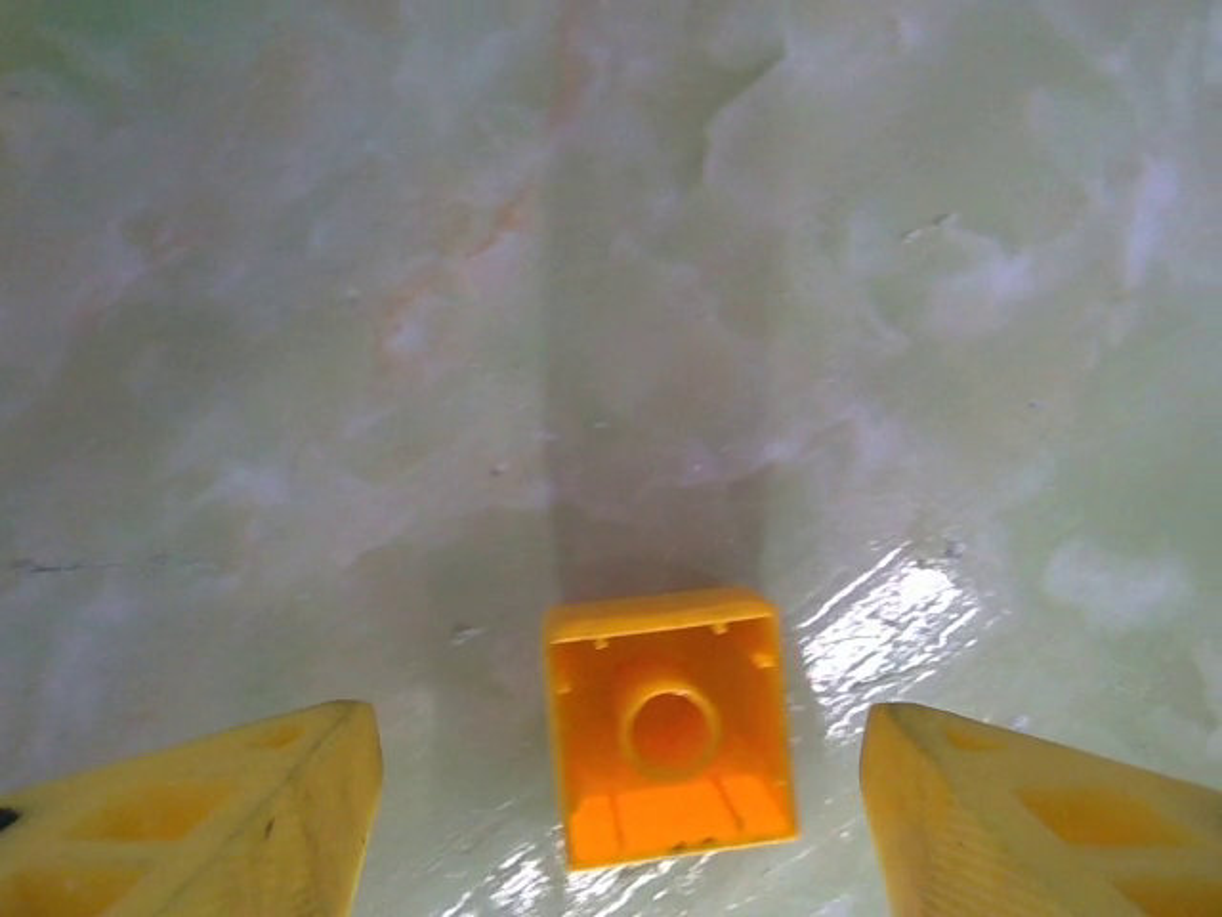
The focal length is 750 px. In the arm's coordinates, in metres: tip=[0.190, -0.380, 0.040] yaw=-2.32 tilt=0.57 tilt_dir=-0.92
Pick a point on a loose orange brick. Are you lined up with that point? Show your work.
Loose orange brick: pixel (667, 726)
Spot straight below the gripper: (613, 678)
Error right in the picture ≈ 0.007 m
Error up in the picture ≈ -0.007 m
Picture right, in the arm's axes = (cos(yaw), sin(yaw)) = (cos(-2.32), sin(-2.32)) = (-0.681, -0.732)
Picture up, in the arm's axes = (-sin(yaw), cos(yaw)) = (0.732, -0.681)
Move = error right × picture right + error up × picture up = 0.007 × (-0.681, -0.732) + (-0.007) × (0.732, -0.681) = (-0.010, 0.000) m
Target = tip + move = (0.190, -0.380) + (-0.010, 0.000) = (0.180, -0.380) m
Distance to move = √((-0.010)² + 0.000²) = 0.010 m
Lined up (within 0.02 m)? 0.010 < 0.02, so yes
